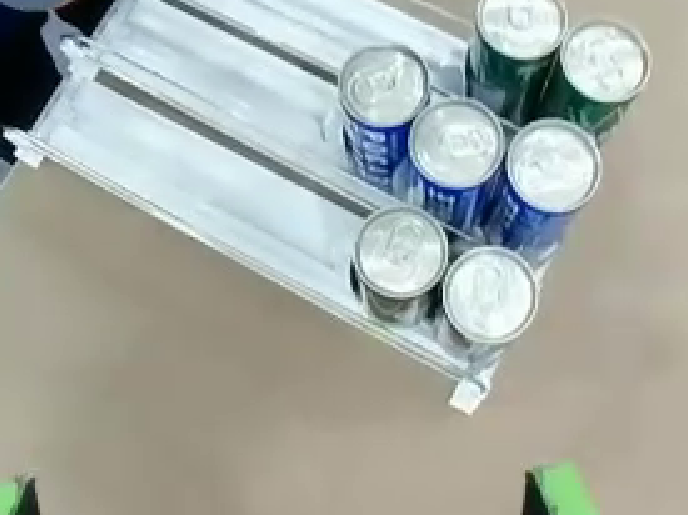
Please give distance of the surface at column 536, row 238 from the dispenser at column 206, row 116. (Unit: centimeters) Answer: 25.9 cm.
Please give distance of the surface at column 434, row 168 from the surface at column 158, row 413. (Unit: centimeters) Answer: 26.4 cm.
Please give distance of the surface at column 574, row 426 from the surface at column 46, row 401. (Unit: centimeters) Answer: 36.5 cm.
